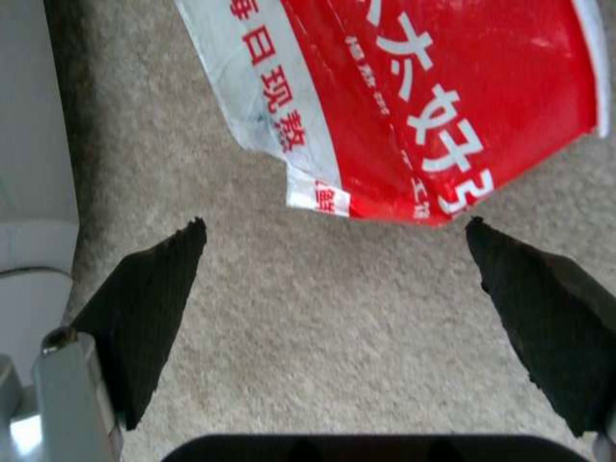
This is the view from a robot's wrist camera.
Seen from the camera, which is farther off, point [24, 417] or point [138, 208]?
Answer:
point [138, 208]
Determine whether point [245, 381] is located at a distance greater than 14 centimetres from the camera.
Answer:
yes
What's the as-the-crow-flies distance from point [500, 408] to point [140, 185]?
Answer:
21.1 centimetres
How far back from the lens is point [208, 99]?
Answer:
15.1 centimetres
